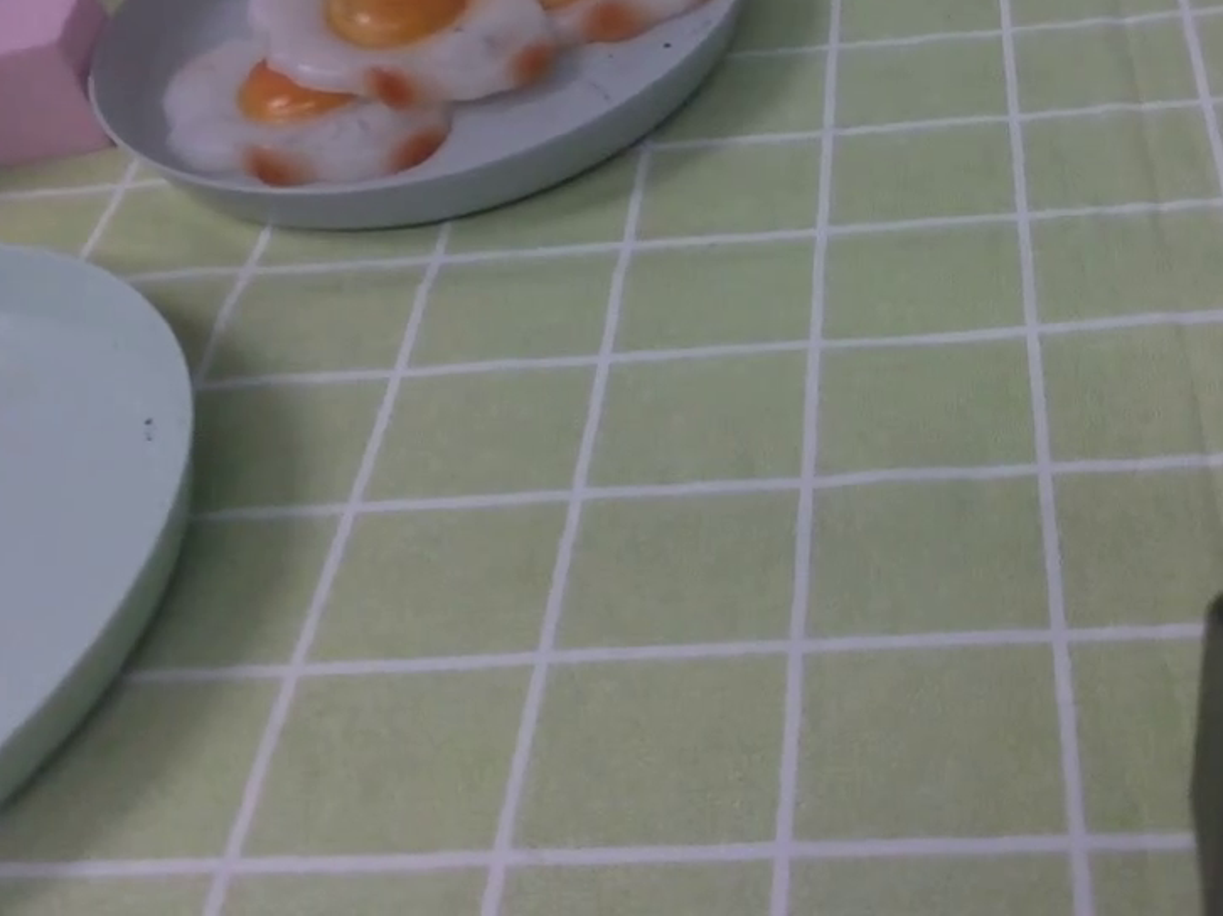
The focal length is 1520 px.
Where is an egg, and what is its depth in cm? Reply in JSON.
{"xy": [395, 17], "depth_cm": 42.2}
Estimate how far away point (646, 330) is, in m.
0.35
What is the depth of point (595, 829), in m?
0.26
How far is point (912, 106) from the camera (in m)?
0.40
